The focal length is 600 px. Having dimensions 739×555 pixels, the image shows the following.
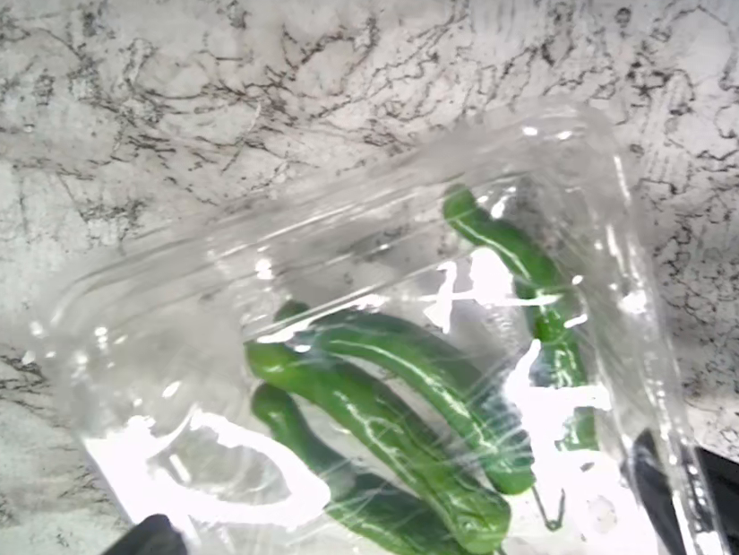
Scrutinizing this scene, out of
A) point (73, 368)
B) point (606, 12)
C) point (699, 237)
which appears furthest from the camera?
point (73, 368)

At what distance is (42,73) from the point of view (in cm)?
19.9

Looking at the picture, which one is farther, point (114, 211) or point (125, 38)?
point (114, 211)

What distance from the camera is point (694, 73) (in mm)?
180

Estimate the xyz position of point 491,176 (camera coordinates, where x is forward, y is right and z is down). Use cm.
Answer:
(19.9, 4.3, -3.3)

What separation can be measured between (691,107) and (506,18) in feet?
0.228

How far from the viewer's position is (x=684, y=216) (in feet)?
0.654

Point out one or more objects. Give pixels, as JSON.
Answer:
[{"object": "peppers", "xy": [382, 392]}, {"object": "container", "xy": [132, 298]}]

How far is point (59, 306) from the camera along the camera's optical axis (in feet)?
0.753

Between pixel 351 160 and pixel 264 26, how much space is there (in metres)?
0.048

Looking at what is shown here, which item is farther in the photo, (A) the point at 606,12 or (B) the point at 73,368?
(B) the point at 73,368

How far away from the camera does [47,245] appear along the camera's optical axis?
221 mm

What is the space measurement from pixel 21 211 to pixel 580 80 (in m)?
0.190

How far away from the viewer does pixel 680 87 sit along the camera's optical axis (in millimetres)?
183

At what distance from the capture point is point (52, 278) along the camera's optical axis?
226mm

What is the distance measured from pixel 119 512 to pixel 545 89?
0.724 feet

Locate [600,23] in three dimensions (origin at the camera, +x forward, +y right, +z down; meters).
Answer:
(0.177, 0.075, -0.077)

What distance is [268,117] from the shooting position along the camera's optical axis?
0.198 metres
